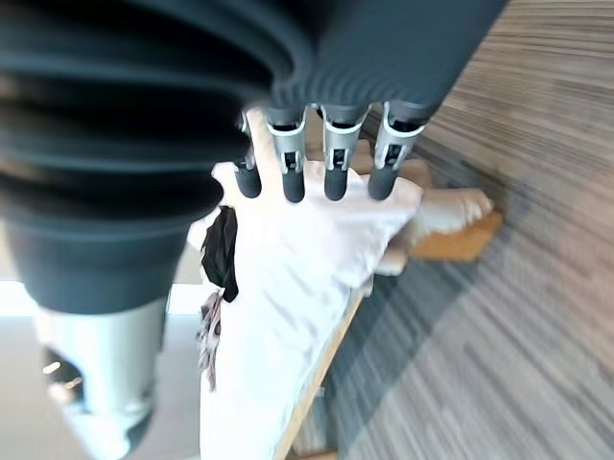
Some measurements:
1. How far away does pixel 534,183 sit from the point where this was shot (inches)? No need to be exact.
The z-distance from the camera to pixel 534,183 is 25 in.
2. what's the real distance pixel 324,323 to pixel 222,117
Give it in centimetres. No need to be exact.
The actual distance between pixel 324,323 and pixel 222,117 is close to 63 cm.
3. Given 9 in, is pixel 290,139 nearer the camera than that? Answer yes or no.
Yes.
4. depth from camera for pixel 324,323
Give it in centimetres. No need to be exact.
The z-distance from the camera to pixel 324,323 is 66 cm.
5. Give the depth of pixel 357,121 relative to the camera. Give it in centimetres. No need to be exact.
Pixel 357,121 is at a depth of 13 cm.
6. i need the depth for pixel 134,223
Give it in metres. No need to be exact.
Pixel 134,223 lies at roughly 0.07 m from the camera.
